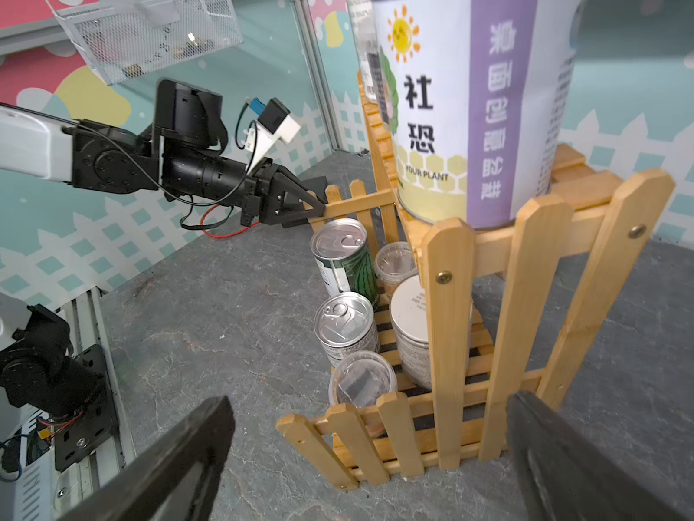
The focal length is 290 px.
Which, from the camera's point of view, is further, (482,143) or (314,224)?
(314,224)

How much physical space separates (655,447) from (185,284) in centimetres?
74.9

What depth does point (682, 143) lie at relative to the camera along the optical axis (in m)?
0.376

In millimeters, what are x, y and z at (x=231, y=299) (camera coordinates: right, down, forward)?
(-214, 67, 568)

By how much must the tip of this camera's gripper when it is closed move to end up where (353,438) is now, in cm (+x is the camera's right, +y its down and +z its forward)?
(-0.2, 8.1, 13.5)

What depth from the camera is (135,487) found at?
0.216ft

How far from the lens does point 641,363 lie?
31.8cm

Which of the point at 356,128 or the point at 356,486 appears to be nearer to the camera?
the point at 356,486

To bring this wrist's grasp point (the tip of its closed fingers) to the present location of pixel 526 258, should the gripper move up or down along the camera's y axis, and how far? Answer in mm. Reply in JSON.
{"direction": "up", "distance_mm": 49}

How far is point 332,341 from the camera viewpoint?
336mm

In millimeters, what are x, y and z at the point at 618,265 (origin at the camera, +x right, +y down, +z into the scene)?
(131, 2, 130)

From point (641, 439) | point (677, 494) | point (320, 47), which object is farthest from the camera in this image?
point (320, 47)

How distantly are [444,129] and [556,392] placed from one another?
213 millimetres

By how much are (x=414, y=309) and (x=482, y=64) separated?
0.253m

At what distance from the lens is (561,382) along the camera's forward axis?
0.661 feet

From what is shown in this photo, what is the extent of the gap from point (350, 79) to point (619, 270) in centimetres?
80.8

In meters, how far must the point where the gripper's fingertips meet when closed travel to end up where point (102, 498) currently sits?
0.066

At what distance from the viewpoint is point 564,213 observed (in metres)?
0.110

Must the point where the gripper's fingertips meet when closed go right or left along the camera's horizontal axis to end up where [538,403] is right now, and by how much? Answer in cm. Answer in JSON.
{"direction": "right", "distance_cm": 4.7}

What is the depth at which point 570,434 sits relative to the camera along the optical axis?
2.68 inches

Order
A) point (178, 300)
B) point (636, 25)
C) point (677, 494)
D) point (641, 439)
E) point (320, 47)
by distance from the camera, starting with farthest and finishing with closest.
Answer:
1. point (320, 47)
2. point (178, 300)
3. point (636, 25)
4. point (641, 439)
5. point (677, 494)

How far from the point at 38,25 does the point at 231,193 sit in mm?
465

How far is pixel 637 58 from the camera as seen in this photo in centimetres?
36.6

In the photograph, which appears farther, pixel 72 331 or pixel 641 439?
pixel 72 331

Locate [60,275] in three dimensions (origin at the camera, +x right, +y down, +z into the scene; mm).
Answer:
(-609, 28, 671)

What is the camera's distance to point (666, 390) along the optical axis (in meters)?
0.294

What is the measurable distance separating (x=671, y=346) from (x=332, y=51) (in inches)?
34.43
